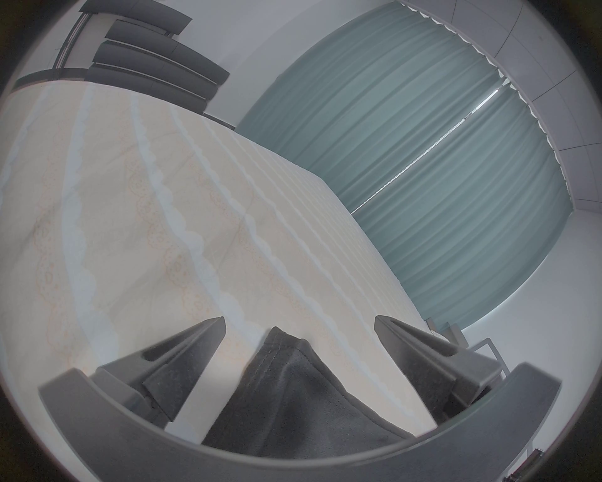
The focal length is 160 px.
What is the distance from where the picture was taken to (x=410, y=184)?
1.16m

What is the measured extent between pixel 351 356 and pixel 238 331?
14.6cm

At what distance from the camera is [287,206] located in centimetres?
30.4

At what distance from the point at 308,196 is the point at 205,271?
1.312 ft

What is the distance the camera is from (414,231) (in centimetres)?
121.6

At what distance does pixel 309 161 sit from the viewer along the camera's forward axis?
1452 millimetres

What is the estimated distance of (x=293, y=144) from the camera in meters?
1.47

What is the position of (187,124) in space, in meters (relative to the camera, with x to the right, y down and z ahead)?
(-0.194, -0.199, 0.208)

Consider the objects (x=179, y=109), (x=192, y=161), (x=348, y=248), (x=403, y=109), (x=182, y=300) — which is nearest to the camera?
(x=182, y=300)

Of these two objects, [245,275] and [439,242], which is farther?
[439,242]

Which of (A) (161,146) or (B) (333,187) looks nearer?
(A) (161,146)

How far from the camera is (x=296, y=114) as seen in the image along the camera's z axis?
1.39 m

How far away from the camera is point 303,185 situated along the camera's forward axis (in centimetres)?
51.7

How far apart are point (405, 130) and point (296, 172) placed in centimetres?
123.1

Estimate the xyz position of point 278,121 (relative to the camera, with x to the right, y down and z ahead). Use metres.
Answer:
(-0.228, -1.236, 1.455)

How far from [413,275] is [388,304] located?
3.818 feet

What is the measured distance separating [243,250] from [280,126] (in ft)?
5.83

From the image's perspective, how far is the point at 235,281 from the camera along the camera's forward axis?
12.3cm

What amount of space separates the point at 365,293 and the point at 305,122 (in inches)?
64.96

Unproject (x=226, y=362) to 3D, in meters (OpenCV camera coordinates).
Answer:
(-0.045, 0.073, 0.079)

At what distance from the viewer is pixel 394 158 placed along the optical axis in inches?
45.75

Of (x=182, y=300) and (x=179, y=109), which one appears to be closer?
(x=182, y=300)

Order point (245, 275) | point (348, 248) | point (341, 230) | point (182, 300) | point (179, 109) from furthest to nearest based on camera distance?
point (341, 230), point (348, 248), point (179, 109), point (245, 275), point (182, 300)
